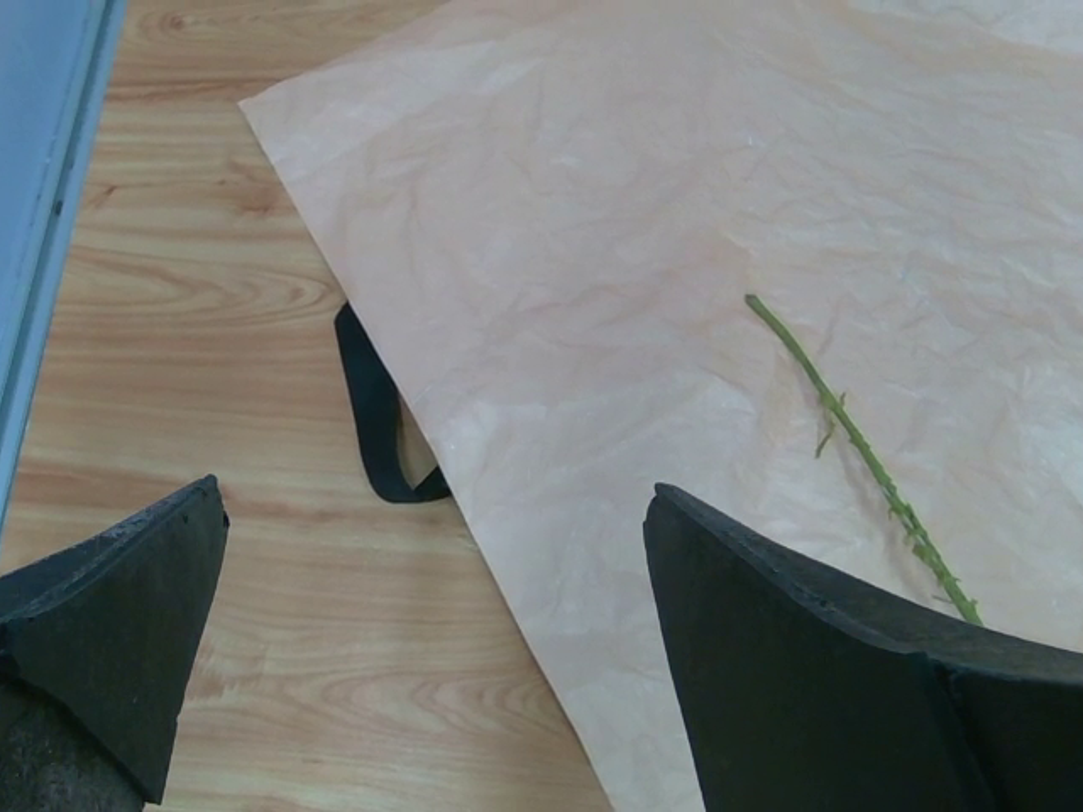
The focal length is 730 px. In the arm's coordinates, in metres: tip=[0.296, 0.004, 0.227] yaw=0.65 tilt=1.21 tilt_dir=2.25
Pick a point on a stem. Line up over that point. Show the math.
Stem: pixel (919, 540)
Where the gripper would land: (474, 589)
Gap right in the image ~ 0.210 m
Gap up in the image ~ 0.023 m
Image right, in the arm's axes = (cos(yaw), sin(yaw)) = (cos(0.65), sin(0.65)) = (0.796, 0.605)
Image up, in the arm's axes = (-sin(yaw), cos(yaw)) = (-0.605, 0.796)
Move = gap right * image right + gap up * image up = 0.210 * (0.796, 0.605) + 0.023 * (-0.605, 0.796) = (0.153, 0.145) m
Target = tip + move = (0.296, 0.004) + (0.153, 0.145) = (0.449, 0.149) m
Distance to move = sqrt(0.153**2 + 0.145**2) = 0.211 m
Lined up before moving (within 0.02 m)? 0.211 >= 0.02, so no
